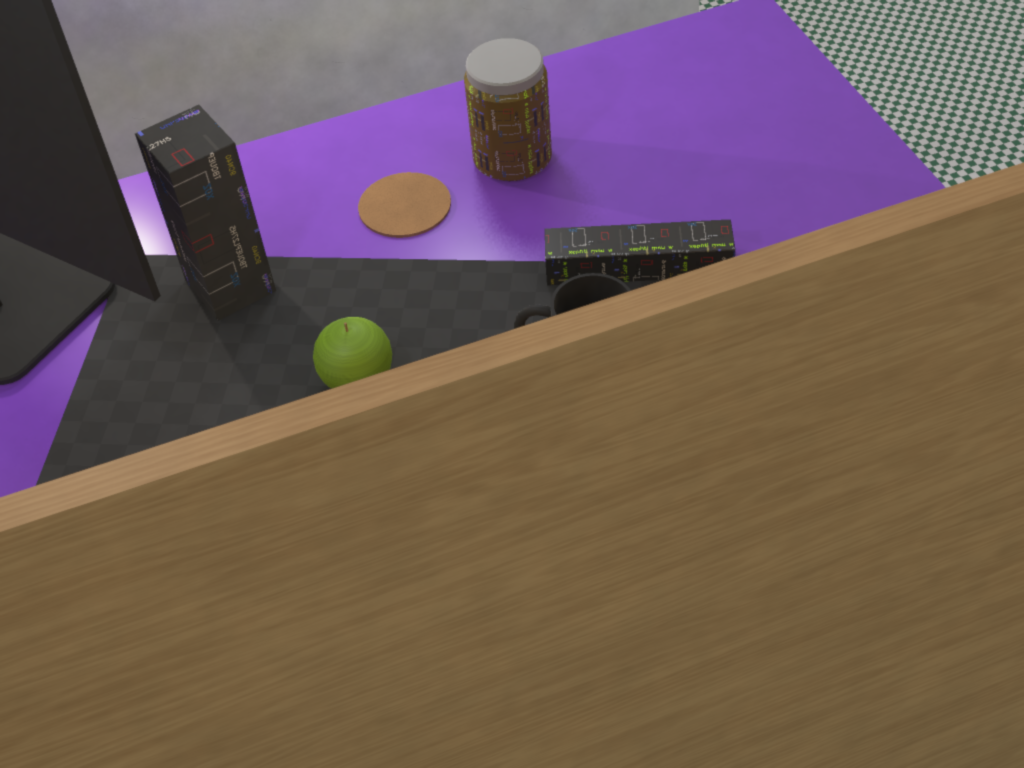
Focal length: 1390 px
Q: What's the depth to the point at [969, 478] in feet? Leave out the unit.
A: 3
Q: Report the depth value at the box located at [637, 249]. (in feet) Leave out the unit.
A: 4
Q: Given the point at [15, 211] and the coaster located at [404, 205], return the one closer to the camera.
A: point at [15, 211]
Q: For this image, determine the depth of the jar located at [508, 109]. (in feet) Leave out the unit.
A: 5
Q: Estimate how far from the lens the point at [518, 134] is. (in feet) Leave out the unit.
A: 5
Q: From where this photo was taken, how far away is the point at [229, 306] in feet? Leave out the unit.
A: 5
